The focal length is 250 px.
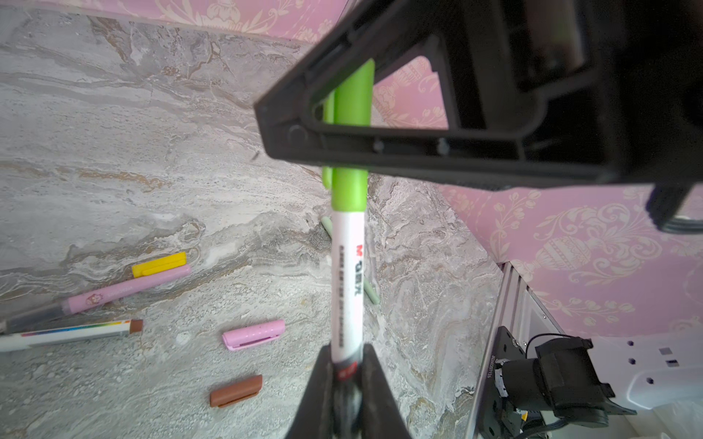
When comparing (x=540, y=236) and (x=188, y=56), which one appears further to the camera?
(x=540, y=236)

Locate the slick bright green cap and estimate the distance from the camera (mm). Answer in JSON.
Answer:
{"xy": [350, 185], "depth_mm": 74}

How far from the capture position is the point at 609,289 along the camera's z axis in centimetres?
54.4

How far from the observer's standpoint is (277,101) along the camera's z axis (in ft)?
0.222

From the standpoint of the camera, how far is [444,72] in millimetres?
82

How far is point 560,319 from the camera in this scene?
2.039 feet

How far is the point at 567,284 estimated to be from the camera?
58.6 cm

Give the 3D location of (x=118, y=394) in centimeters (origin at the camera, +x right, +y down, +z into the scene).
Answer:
(-17.2, 12.5, 18.4)

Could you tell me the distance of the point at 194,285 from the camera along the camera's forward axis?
243 mm

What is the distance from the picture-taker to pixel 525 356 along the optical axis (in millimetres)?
466

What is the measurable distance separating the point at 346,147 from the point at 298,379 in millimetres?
260

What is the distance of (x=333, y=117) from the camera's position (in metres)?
0.074

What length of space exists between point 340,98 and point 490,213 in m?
0.667

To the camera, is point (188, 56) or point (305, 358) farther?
point (188, 56)

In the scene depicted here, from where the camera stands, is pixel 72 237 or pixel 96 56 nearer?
pixel 72 237

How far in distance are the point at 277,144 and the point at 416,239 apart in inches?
17.19

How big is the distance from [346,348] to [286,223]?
0.884 feet

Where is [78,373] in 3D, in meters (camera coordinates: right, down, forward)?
(-0.195, 0.107, 0.178)
